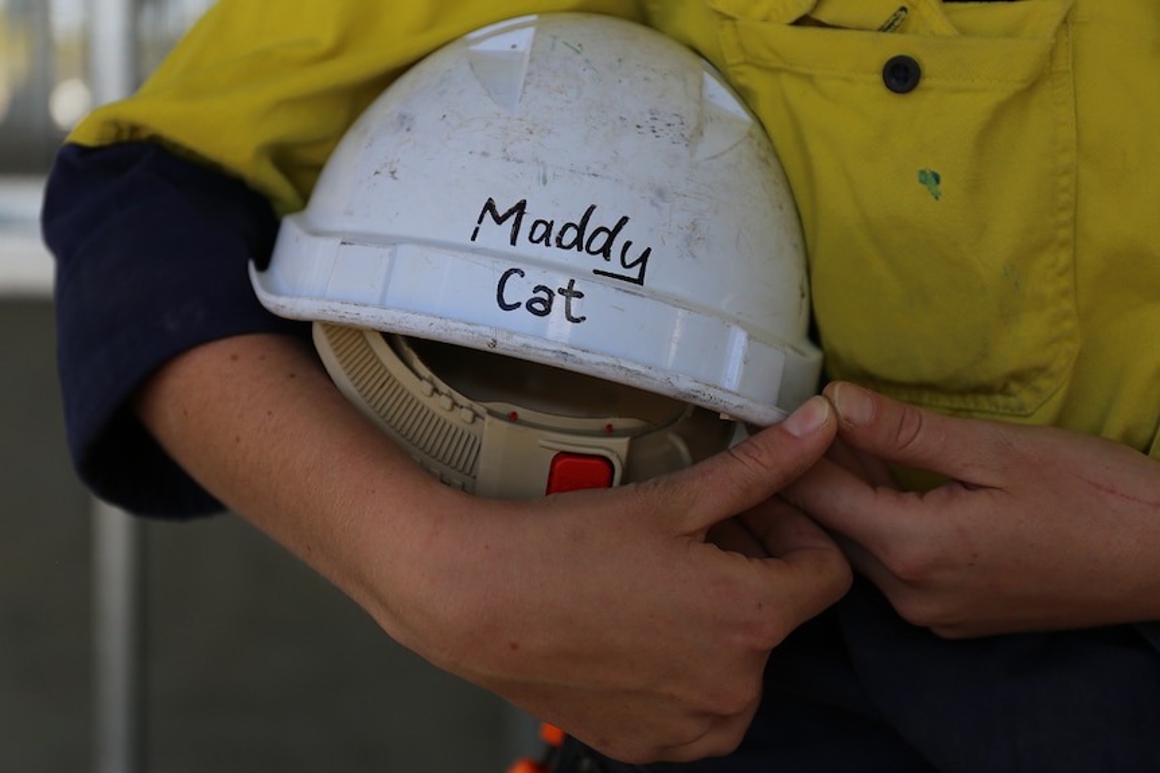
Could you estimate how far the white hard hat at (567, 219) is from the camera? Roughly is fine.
About 784 millimetres from the camera.
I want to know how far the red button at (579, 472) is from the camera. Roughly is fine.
Its depth is about 815 millimetres.
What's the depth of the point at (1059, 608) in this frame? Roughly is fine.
About 798 millimetres.
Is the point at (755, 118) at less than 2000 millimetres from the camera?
Yes
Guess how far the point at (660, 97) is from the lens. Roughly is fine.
Estimated at 822 millimetres.
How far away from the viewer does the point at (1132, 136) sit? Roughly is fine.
About 797 millimetres from the camera.
